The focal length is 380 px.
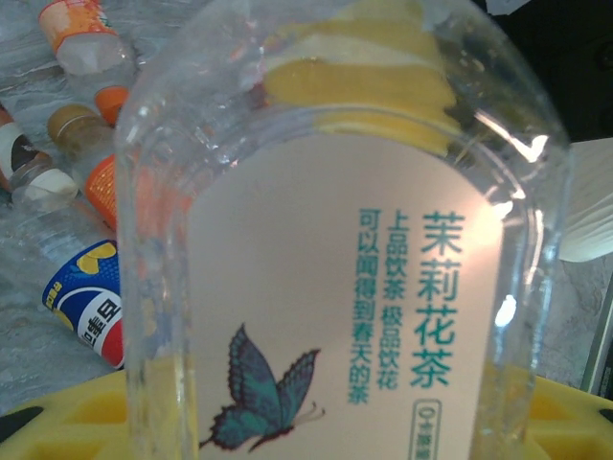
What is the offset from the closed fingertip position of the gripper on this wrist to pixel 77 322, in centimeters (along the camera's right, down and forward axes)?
(-13.9, 1.9, 12.6)

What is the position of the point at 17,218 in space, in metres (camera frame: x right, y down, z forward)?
(-0.221, -0.009, 0.280)

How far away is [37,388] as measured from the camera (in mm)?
234

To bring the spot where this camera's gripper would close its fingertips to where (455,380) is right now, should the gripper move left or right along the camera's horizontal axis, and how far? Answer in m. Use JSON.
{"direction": "right", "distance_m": 0.017}

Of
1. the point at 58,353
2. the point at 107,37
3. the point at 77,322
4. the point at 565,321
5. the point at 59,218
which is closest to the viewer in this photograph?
the point at 77,322

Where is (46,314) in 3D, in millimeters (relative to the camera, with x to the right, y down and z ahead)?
(-182, 58, 255)

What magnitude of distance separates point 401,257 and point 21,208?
0.325m

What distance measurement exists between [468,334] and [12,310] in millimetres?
302

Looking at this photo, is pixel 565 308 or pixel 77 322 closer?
pixel 77 322

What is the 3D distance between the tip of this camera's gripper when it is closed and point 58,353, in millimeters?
233

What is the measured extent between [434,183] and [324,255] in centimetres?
1.6

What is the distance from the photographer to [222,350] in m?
0.047

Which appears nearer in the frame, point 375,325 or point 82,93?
point 375,325

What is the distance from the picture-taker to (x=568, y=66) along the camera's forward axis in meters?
0.103

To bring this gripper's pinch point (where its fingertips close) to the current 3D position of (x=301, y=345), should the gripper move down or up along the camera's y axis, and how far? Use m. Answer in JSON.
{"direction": "up", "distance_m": 0.021}

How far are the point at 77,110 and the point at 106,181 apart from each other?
81mm

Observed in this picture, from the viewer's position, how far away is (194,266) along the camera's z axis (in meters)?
0.047

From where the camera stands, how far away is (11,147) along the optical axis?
267 millimetres

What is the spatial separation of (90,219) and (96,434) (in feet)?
0.796

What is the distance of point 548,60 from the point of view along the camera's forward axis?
10.8cm

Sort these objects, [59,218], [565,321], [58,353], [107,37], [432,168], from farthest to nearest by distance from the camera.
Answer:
[565,321] > [107,37] > [59,218] > [58,353] > [432,168]

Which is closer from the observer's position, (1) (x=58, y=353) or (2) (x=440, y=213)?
(2) (x=440, y=213)

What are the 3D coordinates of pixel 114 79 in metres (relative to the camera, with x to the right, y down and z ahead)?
(-0.180, -0.139, 0.341)

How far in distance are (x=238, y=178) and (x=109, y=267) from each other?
215 mm

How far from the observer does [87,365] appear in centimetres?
24.9

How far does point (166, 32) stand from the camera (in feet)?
1.435

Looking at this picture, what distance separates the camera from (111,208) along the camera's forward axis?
0.852 feet
